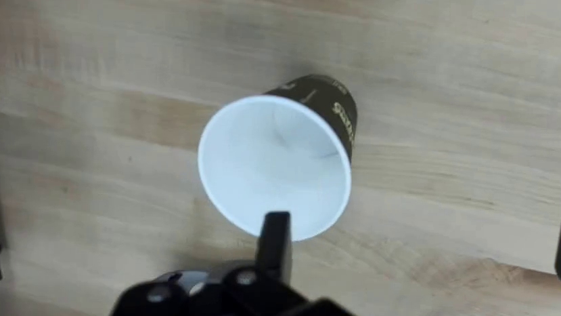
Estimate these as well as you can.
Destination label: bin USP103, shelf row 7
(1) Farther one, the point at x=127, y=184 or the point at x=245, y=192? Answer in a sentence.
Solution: Of the point at x=127, y=184 and the point at x=245, y=192, the one with the larger depth is the point at x=127, y=184.
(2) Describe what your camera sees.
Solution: A paper cup with a white inside and a dark printed outside sits on a light wooden surface, with part of a black gripper at the bottom of the view.
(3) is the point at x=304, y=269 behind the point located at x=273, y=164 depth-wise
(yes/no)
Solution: Yes
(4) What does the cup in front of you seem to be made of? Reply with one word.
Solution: Paper
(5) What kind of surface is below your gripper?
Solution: A light wooden surface
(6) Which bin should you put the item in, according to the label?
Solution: Bin USP103
